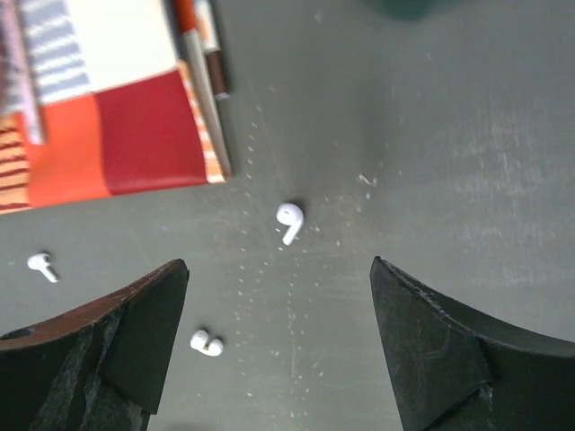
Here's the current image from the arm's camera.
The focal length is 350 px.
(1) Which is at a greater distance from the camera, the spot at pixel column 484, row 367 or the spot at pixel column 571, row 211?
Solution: the spot at pixel column 571, row 211
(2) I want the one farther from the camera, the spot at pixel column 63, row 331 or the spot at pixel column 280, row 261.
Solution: the spot at pixel column 280, row 261
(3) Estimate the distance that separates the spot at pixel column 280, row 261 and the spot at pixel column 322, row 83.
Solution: 0.130 m
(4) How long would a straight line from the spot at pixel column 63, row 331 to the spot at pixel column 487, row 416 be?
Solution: 0.088 m
